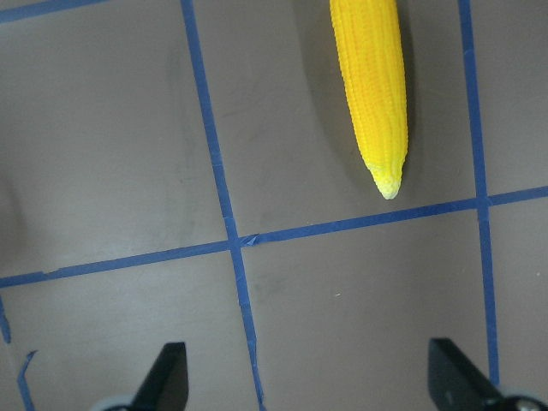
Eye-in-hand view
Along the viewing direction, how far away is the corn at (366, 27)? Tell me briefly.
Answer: Looks like 12.1 inches.
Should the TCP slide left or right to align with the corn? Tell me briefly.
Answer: Should be right.
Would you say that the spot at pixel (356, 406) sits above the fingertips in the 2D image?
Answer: No.
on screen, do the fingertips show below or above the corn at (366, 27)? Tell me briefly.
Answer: The fingertips appear below the corn at (366, 27) in the image.
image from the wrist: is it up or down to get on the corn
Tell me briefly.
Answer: Up, in the image.
